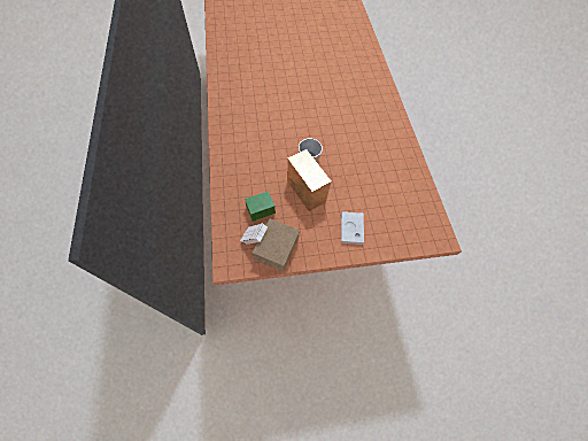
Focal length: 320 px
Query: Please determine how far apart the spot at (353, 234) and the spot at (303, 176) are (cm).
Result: 23.2cm
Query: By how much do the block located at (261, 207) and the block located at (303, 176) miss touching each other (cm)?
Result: 8.7cm
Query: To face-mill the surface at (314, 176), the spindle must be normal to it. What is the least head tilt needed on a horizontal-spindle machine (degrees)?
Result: 90 degrees
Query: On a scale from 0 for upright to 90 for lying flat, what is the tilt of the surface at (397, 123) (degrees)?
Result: 90 degrees
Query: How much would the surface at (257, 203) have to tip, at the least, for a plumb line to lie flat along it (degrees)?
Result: 89 degrees
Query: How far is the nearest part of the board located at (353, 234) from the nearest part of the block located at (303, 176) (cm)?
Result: 6.3cm
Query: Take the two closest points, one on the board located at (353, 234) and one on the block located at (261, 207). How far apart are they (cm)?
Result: 20.8cm
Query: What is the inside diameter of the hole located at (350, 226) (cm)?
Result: 3.4cm
